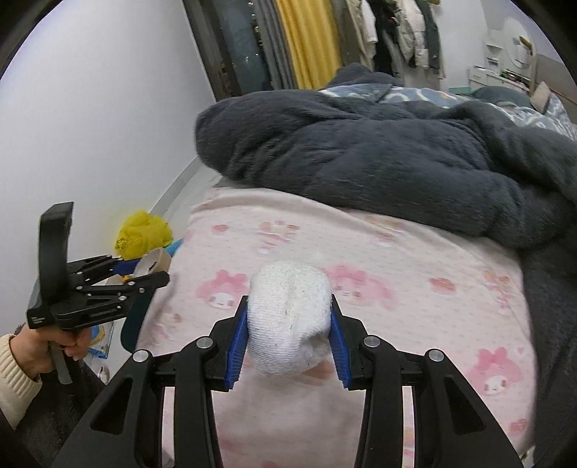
Input: How wide does the hand have to open to take the white sock located at (289, 298)? Use millimetres. A rough figure will do.
Output: 40 millimeters or so.
Input: I'd like to know the distance between the yellow plastic bag located at (143, 233) and the white sock located at (289, 298). Use millimetres. A rough figure will do.
Output: Around 1119 millimeters.
Input: I want to know how far the dark grey fleece blanket located at (459, 169) is from the camera. Use millimetres. A rough figure will do.
Output: Maybe 197 millimeters.
Input: Camera-wise, the white sock located at (289, 298) or the yellow plastic bag located at (143, 233), which is closer?
Output: It looks like the white sock is nearer.
